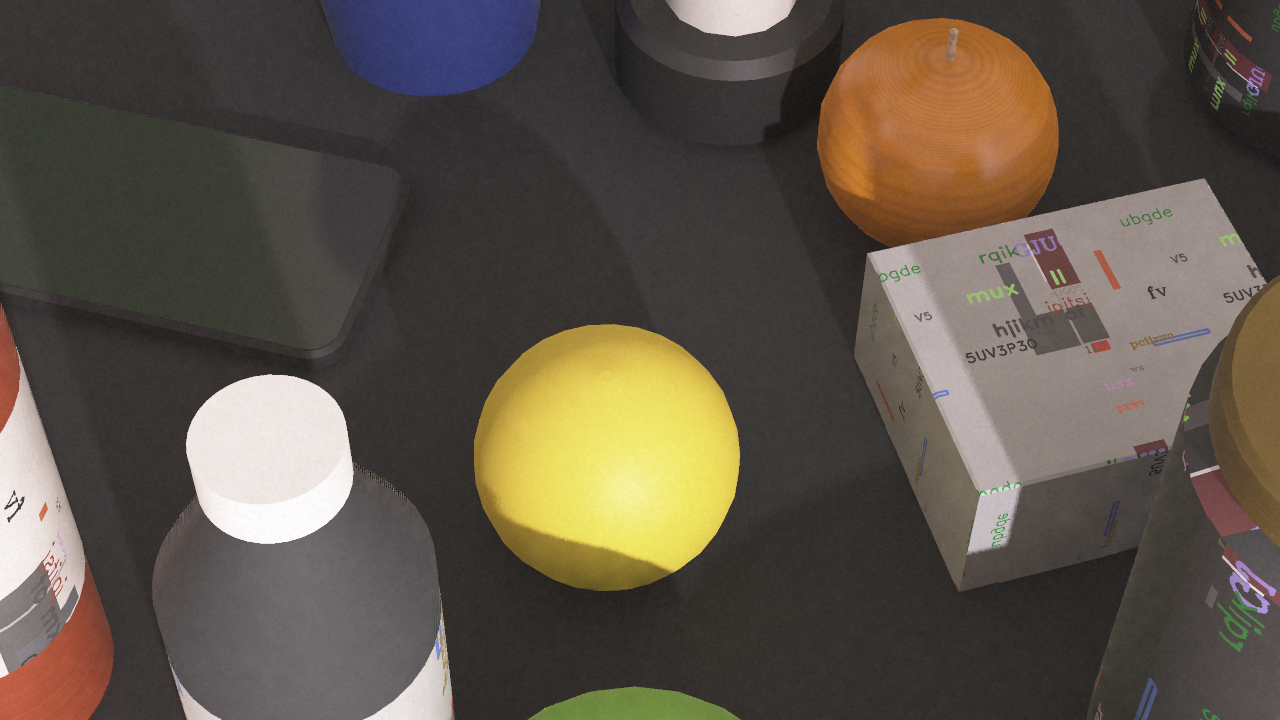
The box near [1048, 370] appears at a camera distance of 58 centimetres.
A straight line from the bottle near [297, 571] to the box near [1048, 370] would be 22 centimetres long.
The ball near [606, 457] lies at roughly 55 centimetres from the camera.
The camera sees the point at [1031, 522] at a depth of 58 centimetres.
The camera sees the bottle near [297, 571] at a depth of 44 centimetres.
